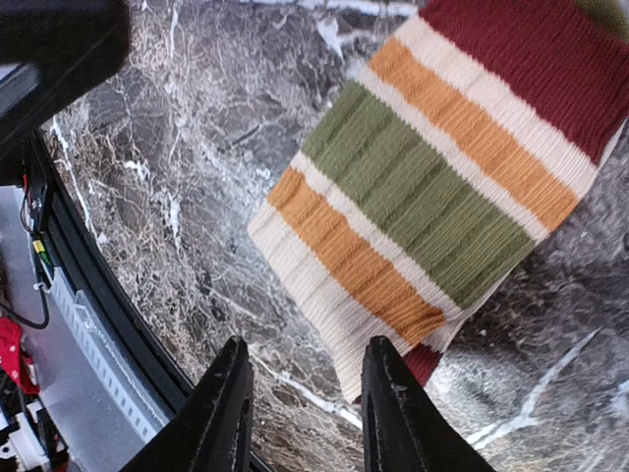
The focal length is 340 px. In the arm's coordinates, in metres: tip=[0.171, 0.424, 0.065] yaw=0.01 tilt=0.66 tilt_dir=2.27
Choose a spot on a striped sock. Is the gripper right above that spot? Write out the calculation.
Striped sock: pixel (464, 145)
Where the gripper would land: (356, 313)
Gap right in the picture ≈ 0.034 m
Gap up in the picture ≈ 0.057 m
Picture right, in the arm's axes = (cos(yaw), sin(yaw)) = (cos(0.01), sin(0.01)) = (1.000, 0.010)
Picture up, in the arm's axes = (-sin(yaw), cos(yaw)) = (-0.010, 1.000)
Move = gap right × picture right + gap up × picture up = 0.034 × (1.000, 0.010) + 0.057 × (-0.010, 1.000) = (0.033, 0.057) m
Goal = tip + move = (0.171, 0.424) + (0.033, 0.057) = (0.204, 0.481) m
Distance to move = √(0.033² + 0.057²) = 0.066 m
Lined up (within 0.02 m)? 0.066 ≥ 0.02, so no
